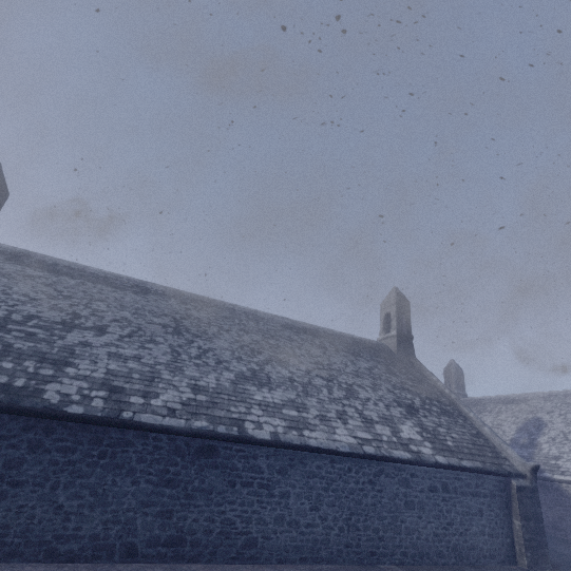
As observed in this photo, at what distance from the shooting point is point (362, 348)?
1861 cm

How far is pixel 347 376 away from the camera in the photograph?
14965 millimetres

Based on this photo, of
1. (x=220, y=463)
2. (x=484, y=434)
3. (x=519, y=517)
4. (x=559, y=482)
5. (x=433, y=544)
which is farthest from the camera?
(x=559, y=482)

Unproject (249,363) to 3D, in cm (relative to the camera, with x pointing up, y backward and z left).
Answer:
(-304, -1300, 136)

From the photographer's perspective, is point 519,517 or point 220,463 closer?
point 220,463

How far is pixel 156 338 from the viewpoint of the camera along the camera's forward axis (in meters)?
12.4

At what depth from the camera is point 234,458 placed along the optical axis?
9318 millimetres

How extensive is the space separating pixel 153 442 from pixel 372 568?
23.0ft

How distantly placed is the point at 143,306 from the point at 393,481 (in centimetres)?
1150

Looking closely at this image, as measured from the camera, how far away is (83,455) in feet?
26.6

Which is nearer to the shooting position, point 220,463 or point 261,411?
point 220,463

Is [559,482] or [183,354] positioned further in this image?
[559,482]

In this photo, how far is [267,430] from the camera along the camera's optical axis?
1001 centimetres

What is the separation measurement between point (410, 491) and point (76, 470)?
9.73m

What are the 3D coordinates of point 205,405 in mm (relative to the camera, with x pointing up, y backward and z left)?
(-3580, -10028, 2351)

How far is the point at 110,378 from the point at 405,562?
10.3m

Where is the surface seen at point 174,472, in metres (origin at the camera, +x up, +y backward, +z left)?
(-4.78, -8.67, 2.81)

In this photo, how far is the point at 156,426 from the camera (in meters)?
8.71

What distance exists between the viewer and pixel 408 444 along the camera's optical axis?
11919mm

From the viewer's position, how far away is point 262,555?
28.7 ft

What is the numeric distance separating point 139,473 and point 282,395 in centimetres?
498

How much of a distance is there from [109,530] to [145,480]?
3.70ft

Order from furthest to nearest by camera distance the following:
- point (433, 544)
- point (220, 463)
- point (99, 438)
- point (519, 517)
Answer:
point (519, 517) → point (433, 544) → point (220, 463) → point (99, 438)
